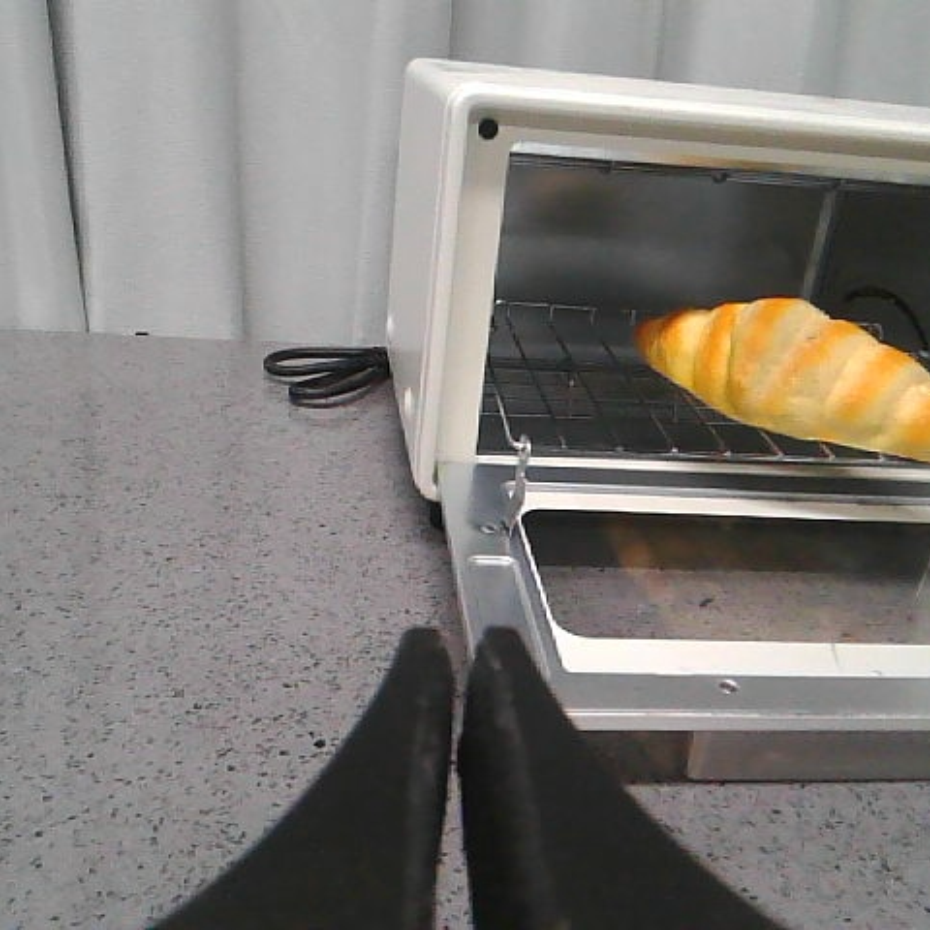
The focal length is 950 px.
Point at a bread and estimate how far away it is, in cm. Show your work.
Position in the image: (787, 369)
Edge pixels: (795, 437), (830, 320)
Apparent size = sqrt((830 - 795)**2 + (437 - 320)**2) = 122 px
Actual size ~ 5.3 cm
Depth = focal length * actual size / apparent size = 950 * 5.3 / 122 = 41.3 cm
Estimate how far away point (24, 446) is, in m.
0.501
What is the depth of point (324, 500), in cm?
47.9
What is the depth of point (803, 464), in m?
0.462
